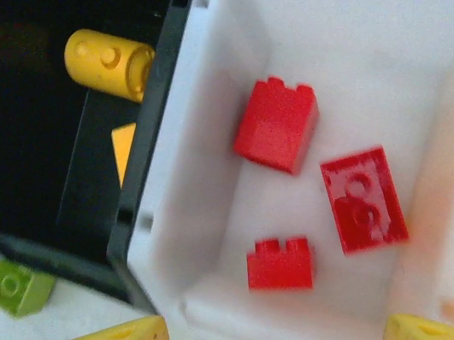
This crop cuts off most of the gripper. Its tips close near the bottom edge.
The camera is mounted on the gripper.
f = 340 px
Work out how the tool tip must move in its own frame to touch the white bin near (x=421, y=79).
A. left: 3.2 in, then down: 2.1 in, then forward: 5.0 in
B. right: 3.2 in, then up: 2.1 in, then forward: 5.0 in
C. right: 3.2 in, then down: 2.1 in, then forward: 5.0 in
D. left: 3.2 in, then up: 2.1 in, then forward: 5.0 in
B
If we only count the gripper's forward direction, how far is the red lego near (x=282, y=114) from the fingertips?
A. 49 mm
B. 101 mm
B
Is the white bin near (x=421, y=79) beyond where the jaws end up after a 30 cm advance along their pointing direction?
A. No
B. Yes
A
